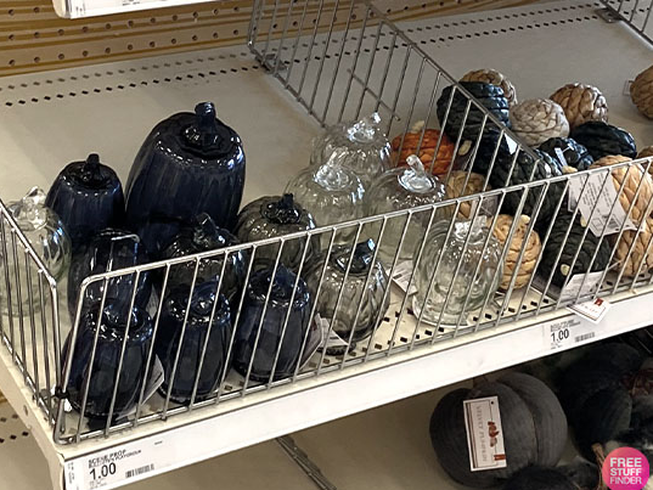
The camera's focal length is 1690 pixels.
Prompt: In this image, is the navy blue glass pumpkin at (185, 176) narrower than 0.2 metres? (Y/N)
Response: Y.

Prompt: How much distance separates the camera from the bronze textured pumpkin at (517, 251)?
Response: Approximately 1.82 metres.

Prompt: The bronze textured pumpkin at (517, 251) is how far from the navy blue glass pumpkin at (185, 176)?
Response: Approximately 0.38 metres.

